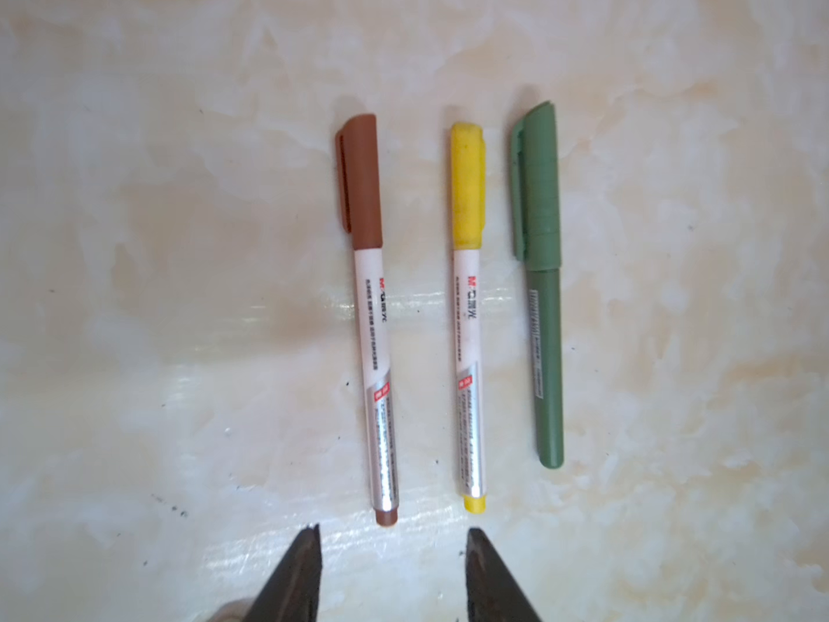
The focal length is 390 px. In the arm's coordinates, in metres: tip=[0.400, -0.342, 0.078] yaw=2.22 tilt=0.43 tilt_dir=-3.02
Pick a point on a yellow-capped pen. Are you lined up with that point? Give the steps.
Yellow-capped pen: at (468, 146)
Spot straight below the gripper: (351, 444)
Offset right in the image ≈ 0.041 m
Offset up in the image ≈ 0.105 m
Image right, in the arm's axes = (cos(yaw), sin(yaw)) = (cos(2.22), sin(2.22)) = (-0.605, 0.797)
Image up, in the arm's axes = (-sin(yaw), cos(yaw)) = (-0.797, -0.605)
Move = offset right * image right + offset up * image up = 0.041 * (-0.605, 0.797) + 0.105 * (-0.797, -0.605) = (-0.108, -0.031) m
New position = tip + move = (0.400, -0.342) + (-0.108, -0.031) = (0.292, -0.373) m
Distance to move = sqrt((-0.108)^2 + (-0.031)^2) = 0.112 m
Lined up (within 0.02 m)? 0.112 >= 0.02, so no
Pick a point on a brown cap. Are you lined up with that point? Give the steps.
Brown cap: at (355, 142)
Spot straight below the gripper: (351, 444)
Offset right in the image ≈ 0.001 m
Offset up in the image ≈ 0.104 m
Image right, in the arm's axes = (cos(yaw), sin(yaw)) = (cos(2.22), sin(2.22)) = (-0.605, 0.797)
Image up, in the arm's axes = (-sin(yaw), cos(yaw)) = (-0.797, -0.605)
Move = offset right * image right + offset up * image up = 0.001 * (-0.605, 0.797) + 0.104 * (-0.797, -0.605) = (-0.083, -0.062) m
New position = tip + move = (0.400, -0.342) + (-0.083, -0.062) = (0.317, -0.404) m
Distance to move = sqrt((-0.083)^2 + (-0.062)^2) = 0.104 m
Lined up (within 0.02 m)? 0.104 >= 0.02, so no
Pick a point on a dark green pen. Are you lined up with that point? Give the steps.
Dark green pen: at (534, 180)
Spot straight below the gripper: (351, 444)
Offset right in the image ≈ 0.068 m
Offset up in the image ≈ 0.095 m
Image right, in the arm's axes = (cos(yaw), sin(yaw)) = (cos(2.22), sin(2.22)) = (-0.605, 0.797)
Image up, in the arm's axes = (-sin(yaw), cos(yaw)) = (-0.797, -0.605)
Move = offset right * image right + offset up * image up = 0.068 * (-0.605, 0.797) + 0.095 * (-0.797, -0.605) = (-0.117, -0.003) m
New position = tip + move = (0.400, -0.342) + (-0.117, -0.003) = (0.283, -0.345) m
Distance to move = sqrt((-0.117)^2 + (-0.003)^2) = 0.117 m
Lined up (within 0.02 m)? 0.117 >= 0.02, so no
